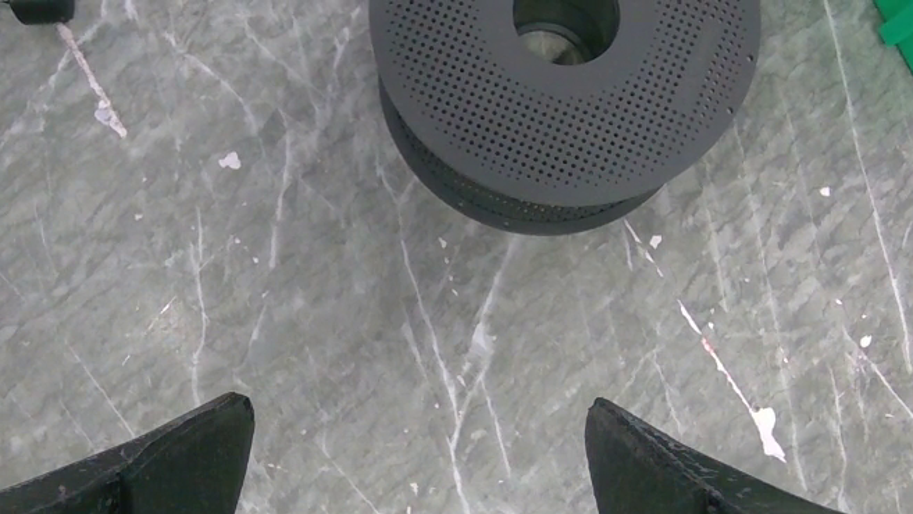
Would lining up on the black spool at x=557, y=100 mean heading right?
Yes

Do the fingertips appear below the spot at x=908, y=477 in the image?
No

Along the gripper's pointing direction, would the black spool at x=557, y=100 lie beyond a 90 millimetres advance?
Yes

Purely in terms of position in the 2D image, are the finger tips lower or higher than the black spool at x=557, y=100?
Lower

